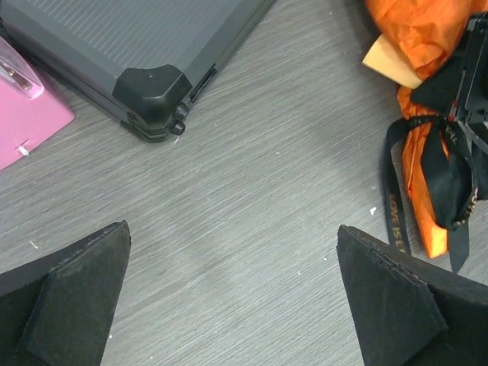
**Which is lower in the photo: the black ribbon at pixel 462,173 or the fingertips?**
the fingertips

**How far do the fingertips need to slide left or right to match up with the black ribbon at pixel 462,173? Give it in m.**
right: 0.242 meters

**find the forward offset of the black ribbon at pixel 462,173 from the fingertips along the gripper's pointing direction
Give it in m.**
~0.169 meters

